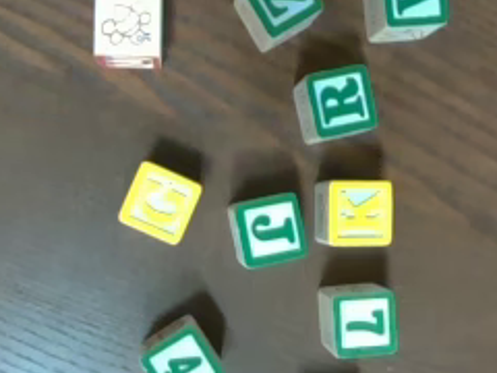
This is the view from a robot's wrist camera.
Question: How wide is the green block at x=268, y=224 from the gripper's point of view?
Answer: Around 32 mm across.

